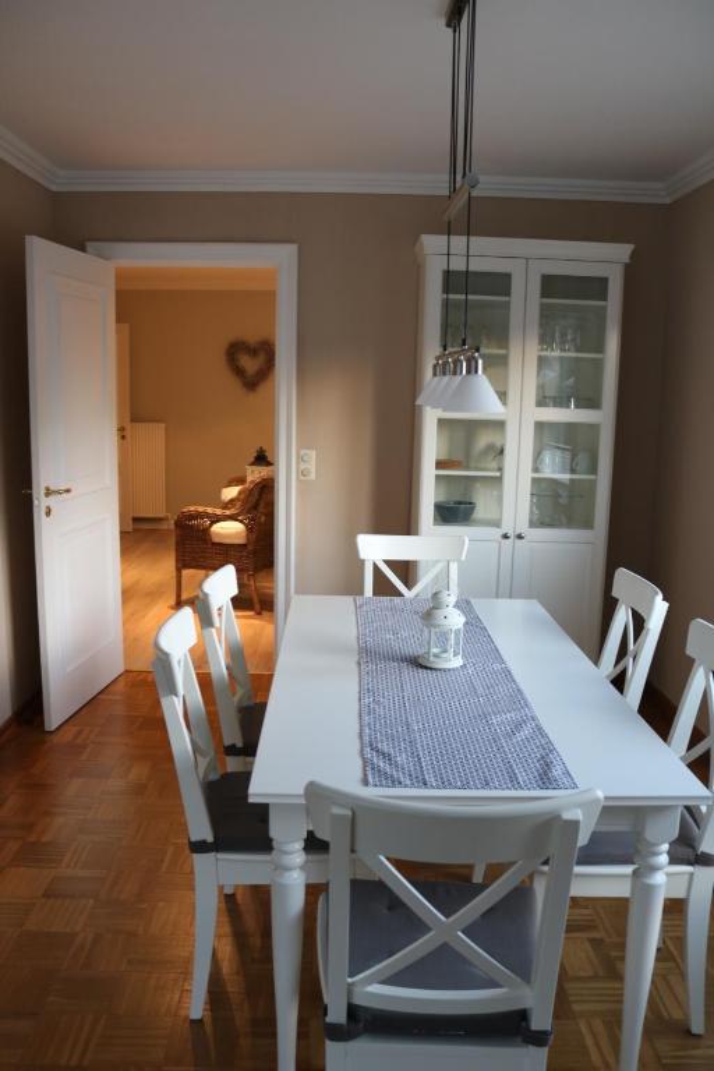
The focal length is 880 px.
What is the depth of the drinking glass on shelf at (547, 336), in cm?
393.9
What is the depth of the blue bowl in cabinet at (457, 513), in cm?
401.6
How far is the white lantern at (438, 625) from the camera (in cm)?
235.5
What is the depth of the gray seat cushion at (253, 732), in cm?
260.5
